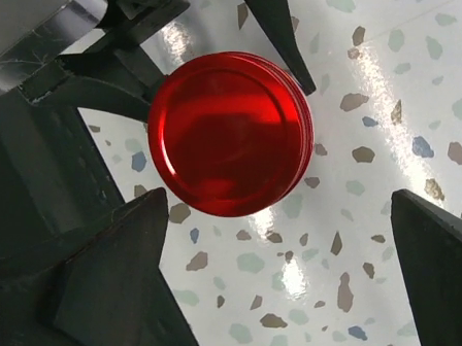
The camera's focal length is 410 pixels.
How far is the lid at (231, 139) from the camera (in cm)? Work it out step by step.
Real size ≈ 6.1 cm
Edges: (214, 54), (247, 215)
Size in the image = √((247 - 214)² + (215 - 54)²) = 164 px
Distance = focal length × real size / size in the image = 410 × 6.1 / 164 = 15.2 cm
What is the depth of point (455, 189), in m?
0.294
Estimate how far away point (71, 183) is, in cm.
30.8
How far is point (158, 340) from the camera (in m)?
0.319
